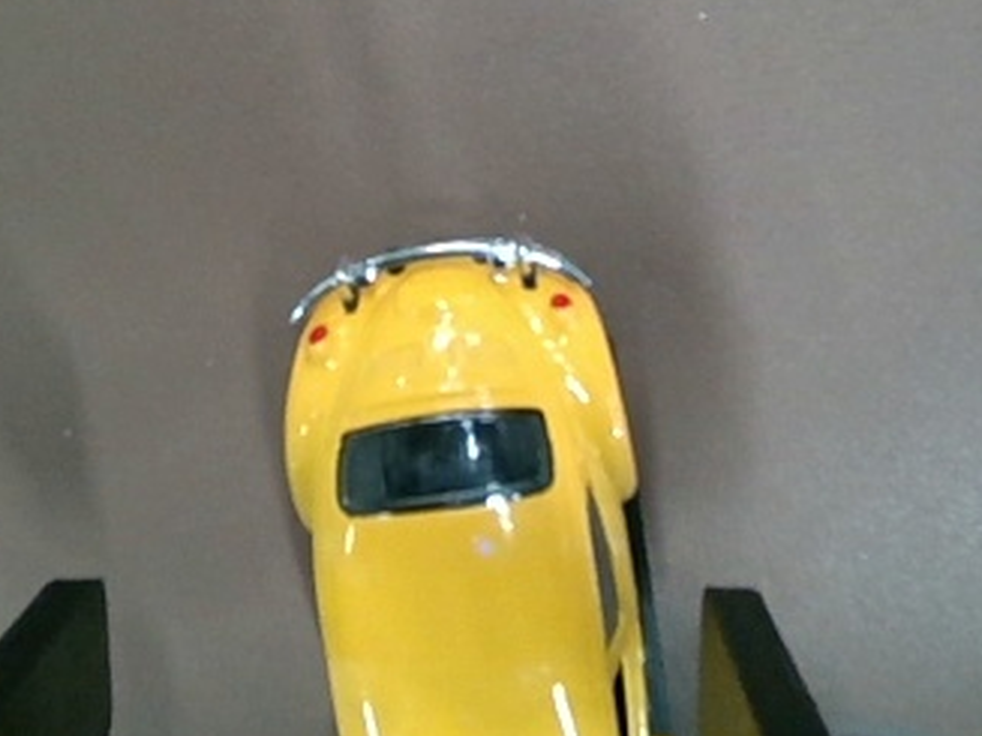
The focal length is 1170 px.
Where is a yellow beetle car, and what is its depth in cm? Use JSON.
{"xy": [460, 461], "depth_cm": 14.5}
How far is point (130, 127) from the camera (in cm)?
17.0
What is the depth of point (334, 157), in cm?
16.9
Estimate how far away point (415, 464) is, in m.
0.146
